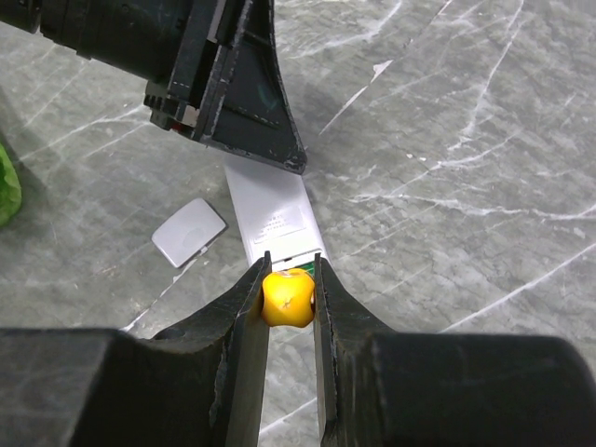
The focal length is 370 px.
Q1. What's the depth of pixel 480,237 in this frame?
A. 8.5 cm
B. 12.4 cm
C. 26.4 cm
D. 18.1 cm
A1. C

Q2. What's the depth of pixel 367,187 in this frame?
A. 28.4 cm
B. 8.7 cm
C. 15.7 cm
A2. A

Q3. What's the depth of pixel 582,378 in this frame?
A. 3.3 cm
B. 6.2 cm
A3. A

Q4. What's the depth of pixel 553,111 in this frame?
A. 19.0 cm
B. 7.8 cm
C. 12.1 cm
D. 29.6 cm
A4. D

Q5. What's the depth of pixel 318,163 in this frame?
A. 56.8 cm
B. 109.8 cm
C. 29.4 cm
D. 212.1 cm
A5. C

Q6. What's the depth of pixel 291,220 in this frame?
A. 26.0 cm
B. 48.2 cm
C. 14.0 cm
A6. A

